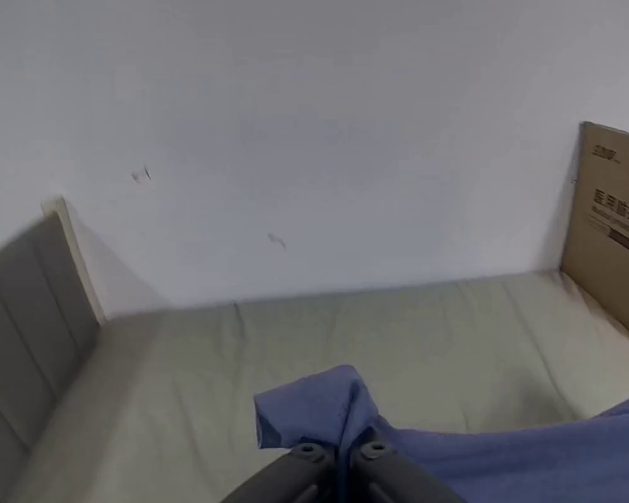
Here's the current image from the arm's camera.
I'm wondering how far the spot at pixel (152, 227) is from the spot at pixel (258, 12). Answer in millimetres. 611mm
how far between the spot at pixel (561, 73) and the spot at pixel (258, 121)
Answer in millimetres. 861mm
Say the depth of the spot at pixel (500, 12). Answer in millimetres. 733mm
